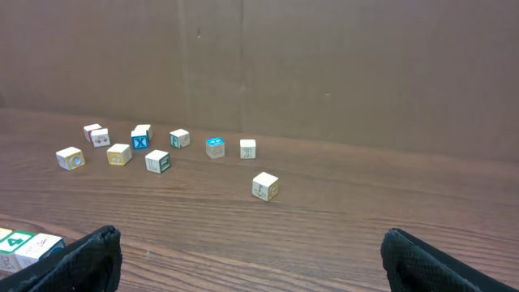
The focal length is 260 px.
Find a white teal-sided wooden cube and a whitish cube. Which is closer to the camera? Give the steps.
White teal-sided wooden cube: pixel (44, 244), depth ~ 28.7 cm
Whitish cube: pixel (70, 159), depth ~ 47.0 cm
Depths: 28.7 < 47.0
Closer: white teal-sided wooden cube
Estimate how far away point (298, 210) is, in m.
0.392
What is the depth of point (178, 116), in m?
0.679
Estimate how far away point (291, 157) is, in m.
0.541
